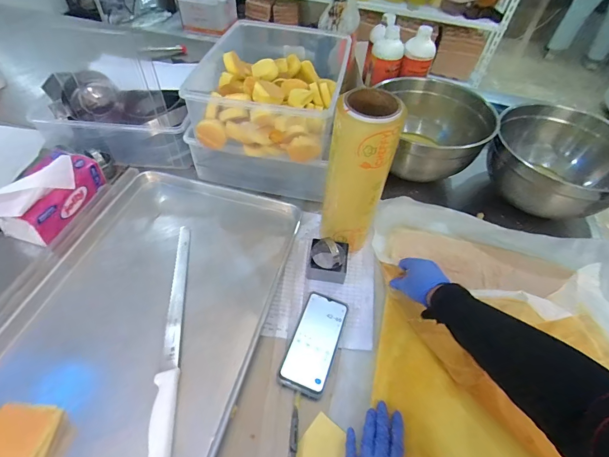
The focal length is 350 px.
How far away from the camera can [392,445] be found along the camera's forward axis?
475mm

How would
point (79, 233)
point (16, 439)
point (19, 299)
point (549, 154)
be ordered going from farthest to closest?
point (549, 154)
point (79, 233)
point (19, 299)
point (16, 439)

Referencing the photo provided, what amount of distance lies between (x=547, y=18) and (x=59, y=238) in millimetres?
2563

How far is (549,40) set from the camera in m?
1.973

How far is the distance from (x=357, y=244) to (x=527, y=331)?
1.068 feet

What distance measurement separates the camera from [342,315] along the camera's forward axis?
2.004ft

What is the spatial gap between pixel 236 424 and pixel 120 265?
15.44 inches

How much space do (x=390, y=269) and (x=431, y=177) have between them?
0.263 m

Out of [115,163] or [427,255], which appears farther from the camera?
[115,163]

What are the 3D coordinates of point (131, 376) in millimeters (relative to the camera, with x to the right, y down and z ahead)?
(-312, 266, 625)

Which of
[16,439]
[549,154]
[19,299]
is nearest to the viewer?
[16,439]

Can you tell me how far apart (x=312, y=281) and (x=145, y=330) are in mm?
337

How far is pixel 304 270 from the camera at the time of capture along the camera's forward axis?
647mm

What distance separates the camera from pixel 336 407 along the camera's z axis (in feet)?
1.735

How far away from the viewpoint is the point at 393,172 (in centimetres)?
81.8

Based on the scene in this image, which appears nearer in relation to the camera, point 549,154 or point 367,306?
point 367,306

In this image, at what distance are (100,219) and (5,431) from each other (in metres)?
0.389

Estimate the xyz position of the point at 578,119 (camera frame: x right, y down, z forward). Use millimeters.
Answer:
(589, -235, 754)

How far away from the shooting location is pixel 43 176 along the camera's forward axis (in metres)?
0.663

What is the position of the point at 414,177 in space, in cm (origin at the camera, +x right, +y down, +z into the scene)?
(25.2, -11.7, 79.6)

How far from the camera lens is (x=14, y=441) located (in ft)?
1.504

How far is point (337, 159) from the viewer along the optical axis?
1.848ft

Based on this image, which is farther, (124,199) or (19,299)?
(124,199)
